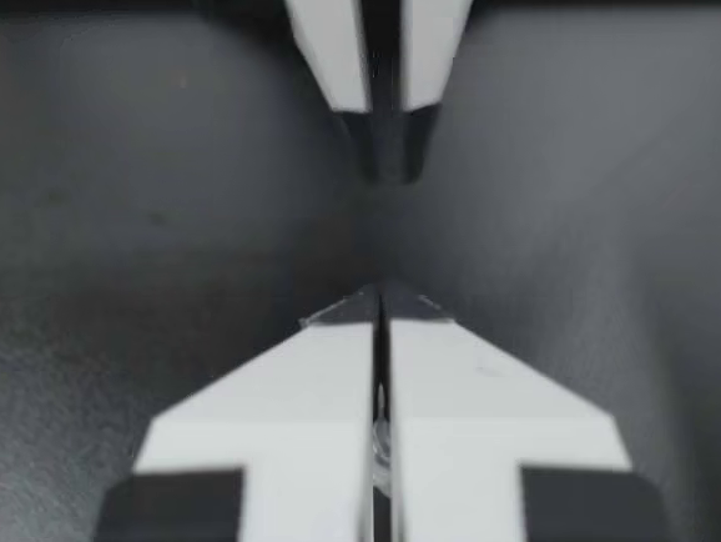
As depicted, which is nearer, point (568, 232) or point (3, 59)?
point (568, 232)

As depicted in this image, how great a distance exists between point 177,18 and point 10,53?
0.098 metres

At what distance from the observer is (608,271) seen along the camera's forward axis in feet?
1.168

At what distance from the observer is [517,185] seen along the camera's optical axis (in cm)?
39.3

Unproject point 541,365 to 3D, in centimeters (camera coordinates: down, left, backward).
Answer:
(3.9, -7.4, -32.5)

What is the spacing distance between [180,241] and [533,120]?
19.4cm

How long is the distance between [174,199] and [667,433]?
0.819ft

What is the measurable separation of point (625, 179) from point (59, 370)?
10.94 inches

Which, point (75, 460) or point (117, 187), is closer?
point (75, 460)

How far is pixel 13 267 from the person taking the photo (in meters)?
0.368

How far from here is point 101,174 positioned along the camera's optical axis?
16.03 inches

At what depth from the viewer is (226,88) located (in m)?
0.450

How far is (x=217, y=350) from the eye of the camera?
1.097ft

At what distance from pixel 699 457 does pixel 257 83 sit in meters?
0.299

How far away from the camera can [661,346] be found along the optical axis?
0.329m

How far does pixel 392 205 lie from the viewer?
15.23 inches

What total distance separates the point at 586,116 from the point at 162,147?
22.4cm

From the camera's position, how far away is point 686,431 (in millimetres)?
304

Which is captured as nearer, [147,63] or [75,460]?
[75,460]

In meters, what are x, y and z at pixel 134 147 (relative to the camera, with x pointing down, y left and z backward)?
(-0.065, 0.119, -0.420)

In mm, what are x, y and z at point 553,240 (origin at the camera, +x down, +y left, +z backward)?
(-14, -90, -369)
